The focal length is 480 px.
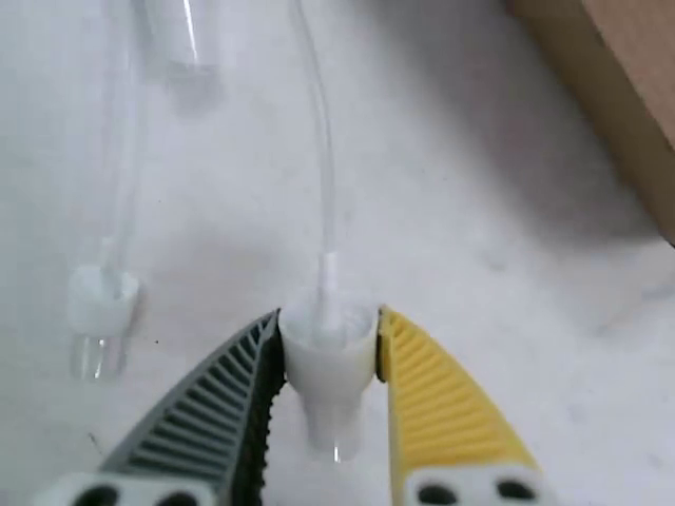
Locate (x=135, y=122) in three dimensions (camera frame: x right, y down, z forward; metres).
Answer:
(-0.067, -0.044, 0.158)

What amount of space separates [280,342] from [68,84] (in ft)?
0.36

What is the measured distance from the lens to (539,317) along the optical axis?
174mm

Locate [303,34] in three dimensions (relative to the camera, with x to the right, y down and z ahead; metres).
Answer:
(-0.010, -0.068, 0.146)

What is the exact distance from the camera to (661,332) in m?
0.17

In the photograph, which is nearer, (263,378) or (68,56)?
(263,378)

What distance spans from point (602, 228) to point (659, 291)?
0.109ft

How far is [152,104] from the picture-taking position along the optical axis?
0.511ft

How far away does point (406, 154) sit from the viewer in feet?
0.51

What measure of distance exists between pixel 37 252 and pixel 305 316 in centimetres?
11.5

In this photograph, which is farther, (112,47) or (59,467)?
(59,467)

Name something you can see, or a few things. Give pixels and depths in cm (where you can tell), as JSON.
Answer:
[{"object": "white table", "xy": [506, 316], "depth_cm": 17.5}, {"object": "cardboard box", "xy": [621, 84]}]

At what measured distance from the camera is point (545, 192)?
15.9cm

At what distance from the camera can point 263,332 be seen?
0.12 meters

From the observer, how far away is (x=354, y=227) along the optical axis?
166mm

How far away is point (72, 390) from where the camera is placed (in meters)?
0.20

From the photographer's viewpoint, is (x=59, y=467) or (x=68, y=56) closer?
(x=68, y=56)

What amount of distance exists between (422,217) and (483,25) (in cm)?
6.1
